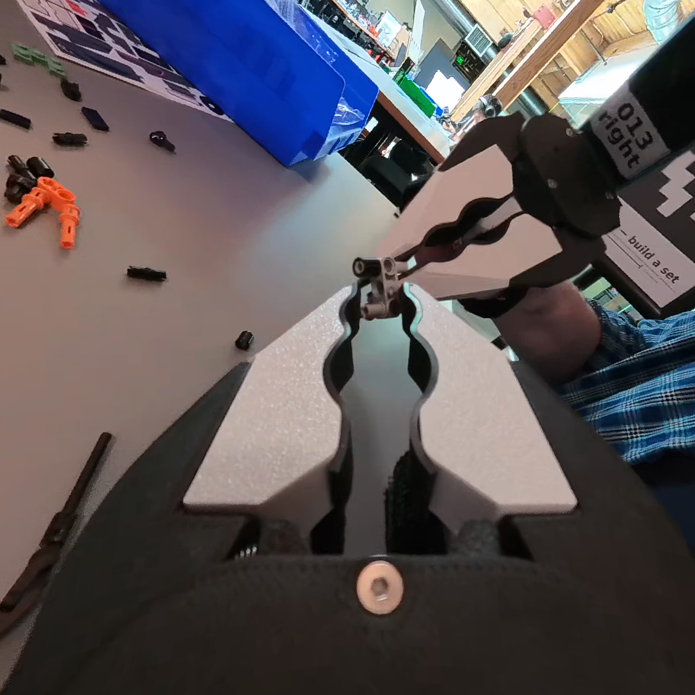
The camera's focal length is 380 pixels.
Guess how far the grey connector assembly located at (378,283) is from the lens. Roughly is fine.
approximately 14cm
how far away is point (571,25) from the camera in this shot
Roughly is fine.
approximately 282cm
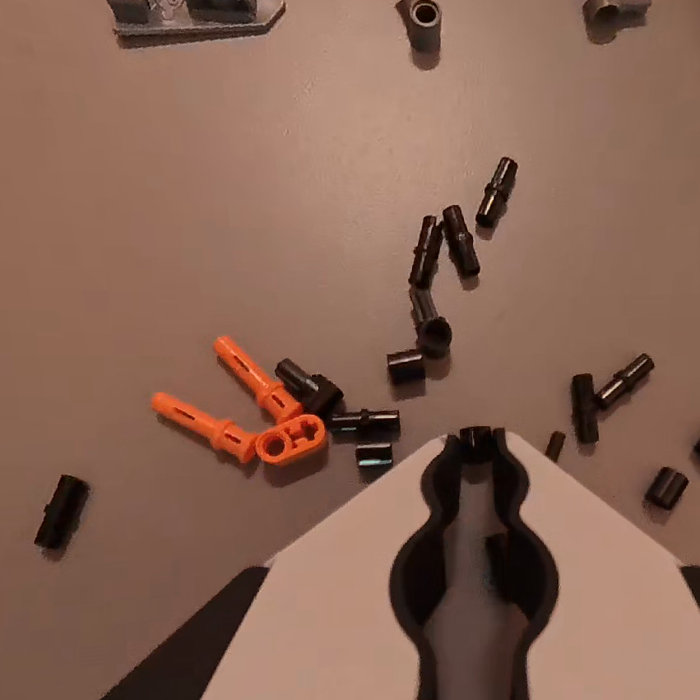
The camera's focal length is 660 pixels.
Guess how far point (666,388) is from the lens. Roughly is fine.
approximately 15cm
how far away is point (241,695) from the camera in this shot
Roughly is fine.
approximately 7cm
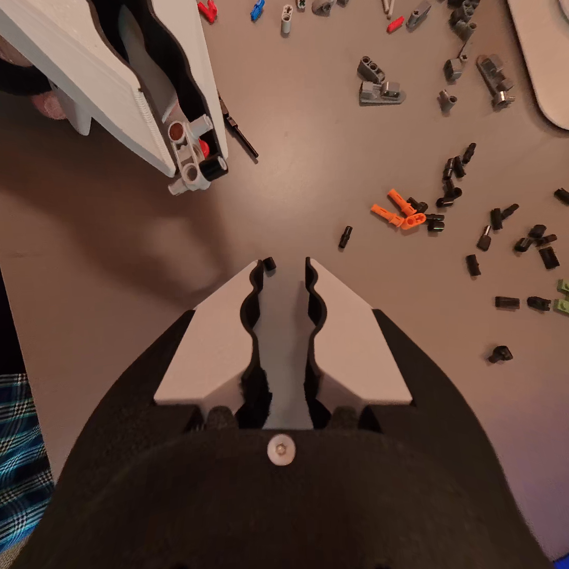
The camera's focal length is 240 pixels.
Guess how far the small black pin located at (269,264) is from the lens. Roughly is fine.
approximately 17cm
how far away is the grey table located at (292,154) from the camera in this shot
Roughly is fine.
approximately 18cm
